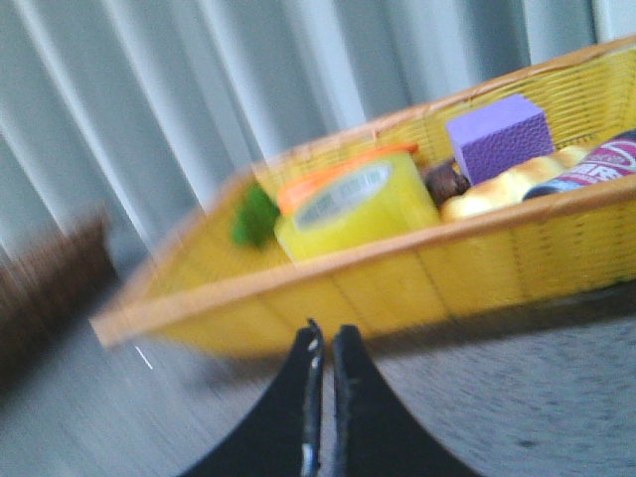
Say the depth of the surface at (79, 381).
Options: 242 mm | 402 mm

402 mm

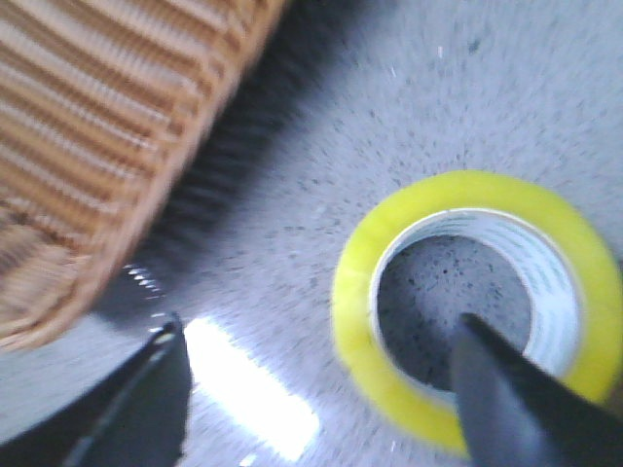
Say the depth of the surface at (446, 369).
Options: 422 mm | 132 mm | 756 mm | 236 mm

236 mm

